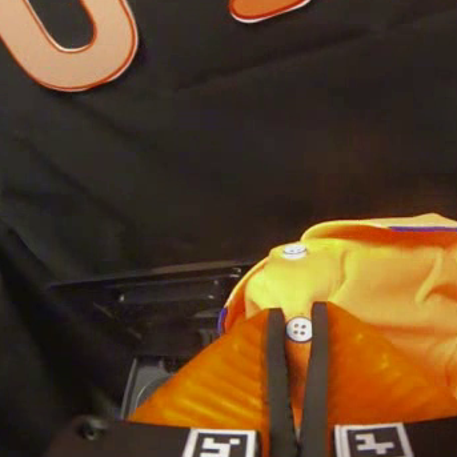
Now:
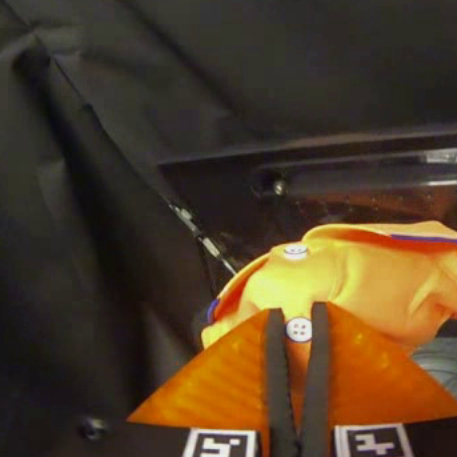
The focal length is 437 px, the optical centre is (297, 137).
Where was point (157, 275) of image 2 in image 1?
[91, 357]
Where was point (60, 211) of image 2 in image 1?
[2, 313]
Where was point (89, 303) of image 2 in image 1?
[37, 385]
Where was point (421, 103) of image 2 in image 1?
[266, 214]
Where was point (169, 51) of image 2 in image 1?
[68, 183]
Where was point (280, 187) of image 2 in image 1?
[128, 301]
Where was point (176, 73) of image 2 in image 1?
[76, 200]
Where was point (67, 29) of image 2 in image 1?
out of view
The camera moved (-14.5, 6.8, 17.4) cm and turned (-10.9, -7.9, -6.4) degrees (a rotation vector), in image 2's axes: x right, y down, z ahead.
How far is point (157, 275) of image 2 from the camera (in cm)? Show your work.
Match in image 1: (91, 357)
Lens distortion: too large to triangulate
Depth ≈ 88.2 cm
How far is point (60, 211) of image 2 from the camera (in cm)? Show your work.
Match in image 1: (2, 313)
Lens distortion: too large to triangulate
Depth ≈ 68.7 cm
